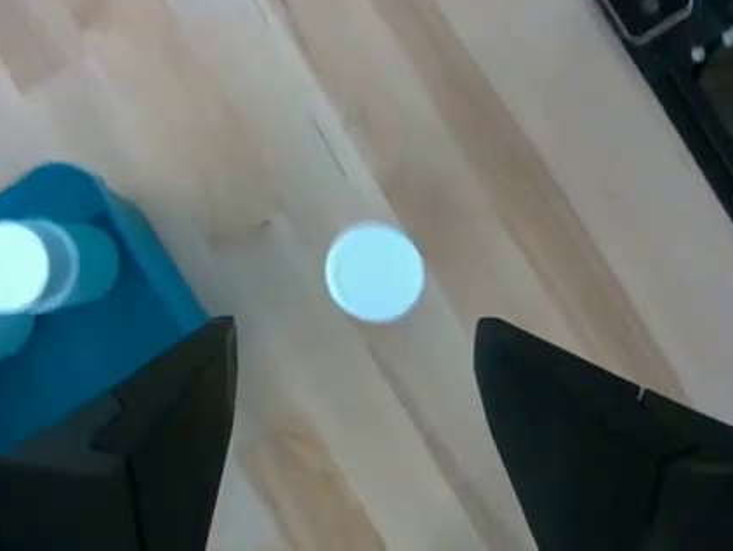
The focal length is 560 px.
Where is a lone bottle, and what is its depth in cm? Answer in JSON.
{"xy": [374, 273], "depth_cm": 21.6}
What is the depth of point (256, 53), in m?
0.289
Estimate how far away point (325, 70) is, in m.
0.288
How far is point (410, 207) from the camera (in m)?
0.286
